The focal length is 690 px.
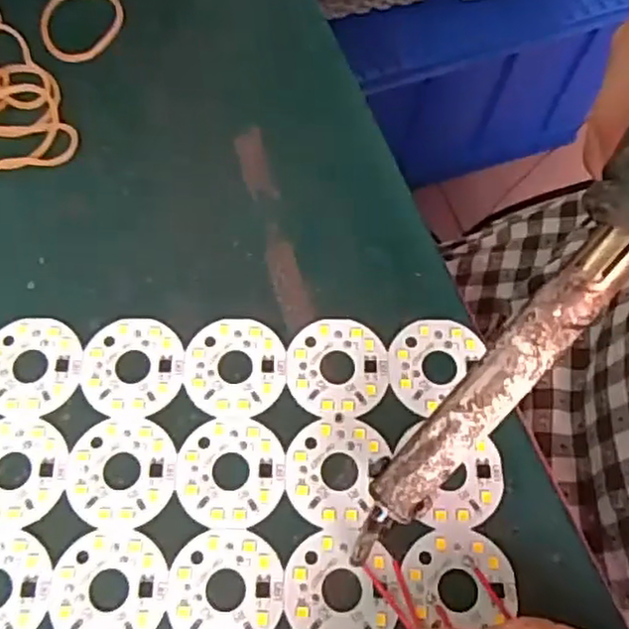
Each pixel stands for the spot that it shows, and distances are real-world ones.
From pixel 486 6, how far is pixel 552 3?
8.8 cm

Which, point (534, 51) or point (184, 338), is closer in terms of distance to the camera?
point (184, 338)

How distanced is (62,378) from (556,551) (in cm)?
14.9

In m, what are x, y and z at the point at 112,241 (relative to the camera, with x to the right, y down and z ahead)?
(-0.066, -0.024, 0.222)

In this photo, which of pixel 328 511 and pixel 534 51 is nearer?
pixel 328 511

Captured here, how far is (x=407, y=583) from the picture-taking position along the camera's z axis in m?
0.19

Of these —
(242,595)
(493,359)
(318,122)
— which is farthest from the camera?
(318,122)

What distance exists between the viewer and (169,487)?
0.19 metres

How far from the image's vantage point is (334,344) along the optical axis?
211 mm

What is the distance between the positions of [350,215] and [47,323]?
4.05 inches

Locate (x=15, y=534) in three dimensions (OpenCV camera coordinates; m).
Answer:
(-0.081, 0.060, 0.187)

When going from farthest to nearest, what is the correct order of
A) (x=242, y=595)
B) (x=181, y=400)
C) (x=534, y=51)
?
1. (x=534, y=51)
2. (x=181, y=400)
3. (x=242, y=595)

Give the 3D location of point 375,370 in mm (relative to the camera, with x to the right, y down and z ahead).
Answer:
(18, 17, 208)

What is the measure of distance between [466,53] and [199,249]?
758 mm

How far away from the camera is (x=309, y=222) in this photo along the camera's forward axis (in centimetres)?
22.7

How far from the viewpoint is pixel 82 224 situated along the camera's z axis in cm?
22.5

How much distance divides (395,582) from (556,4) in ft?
3.03

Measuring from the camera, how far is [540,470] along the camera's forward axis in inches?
7.92

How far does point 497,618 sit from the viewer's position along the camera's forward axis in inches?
7.16

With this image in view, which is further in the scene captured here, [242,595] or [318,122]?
[318,122]

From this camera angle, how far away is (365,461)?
7.78 inches

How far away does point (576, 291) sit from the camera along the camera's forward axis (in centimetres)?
15.5

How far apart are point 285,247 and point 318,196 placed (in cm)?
2.2
